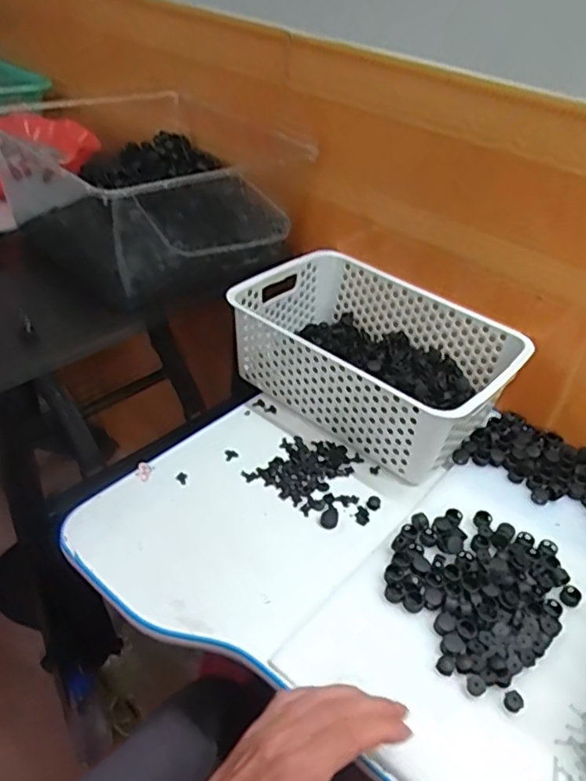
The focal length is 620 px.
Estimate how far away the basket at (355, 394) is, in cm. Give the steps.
Edge pixels: (244, 281), (481, 424)
Real size ≈ 32.7 cm
Apparent size = √((481 − 244)² + (424 − 281)²) = 277 px
Distance from the camera = focal length × real size ÷ apparent size = 620 × 32.7 ÷ 277 = 73.2 cm
